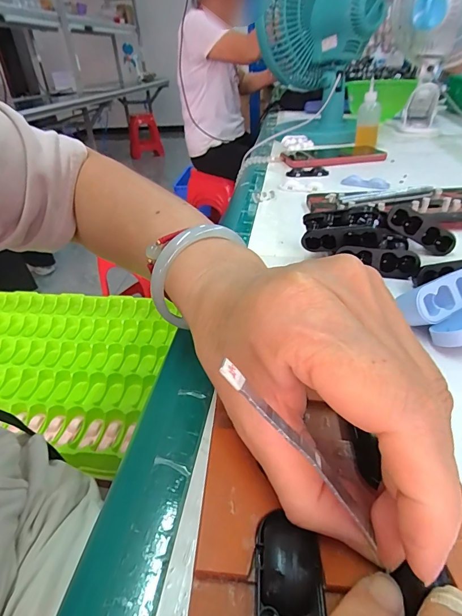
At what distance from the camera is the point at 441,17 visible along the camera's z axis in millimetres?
663

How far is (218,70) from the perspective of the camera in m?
1.58

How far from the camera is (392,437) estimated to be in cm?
8.6

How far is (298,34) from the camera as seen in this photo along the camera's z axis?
665 millimetres

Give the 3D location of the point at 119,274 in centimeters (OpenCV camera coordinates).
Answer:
(-56.2, -17.0, 186.5)

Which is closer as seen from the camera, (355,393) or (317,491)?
(355,393)

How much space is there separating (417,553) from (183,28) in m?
1.94

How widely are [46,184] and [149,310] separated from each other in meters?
0.59

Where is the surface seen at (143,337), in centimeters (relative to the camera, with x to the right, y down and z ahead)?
(-18.1, 6.1, 76.2)

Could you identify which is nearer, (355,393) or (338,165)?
(355,393)

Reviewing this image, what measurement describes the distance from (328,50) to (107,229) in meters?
0.68

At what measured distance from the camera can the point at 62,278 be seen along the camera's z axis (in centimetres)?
198.2

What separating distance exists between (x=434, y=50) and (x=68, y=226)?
911 millimetres

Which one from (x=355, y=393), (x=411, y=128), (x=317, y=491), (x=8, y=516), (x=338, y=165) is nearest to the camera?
(x=355, y=393)

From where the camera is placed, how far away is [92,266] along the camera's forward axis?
196.2 centimetres

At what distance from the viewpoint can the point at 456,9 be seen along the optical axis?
74.1 cm

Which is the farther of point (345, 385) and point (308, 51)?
point (308, 51)

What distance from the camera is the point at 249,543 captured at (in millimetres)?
121

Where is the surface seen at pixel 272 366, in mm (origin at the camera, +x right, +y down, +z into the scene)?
(12, 17, 105)

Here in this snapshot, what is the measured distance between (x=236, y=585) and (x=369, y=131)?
2.351ft

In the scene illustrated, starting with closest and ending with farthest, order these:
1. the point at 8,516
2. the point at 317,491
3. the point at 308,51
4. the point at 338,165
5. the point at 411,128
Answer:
the point at 317,491 < the point at 8,516 < the point at 338,165 < the point at 308,51 < the point at 411,128

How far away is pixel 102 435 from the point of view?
1.760 ft

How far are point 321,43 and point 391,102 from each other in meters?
0.42
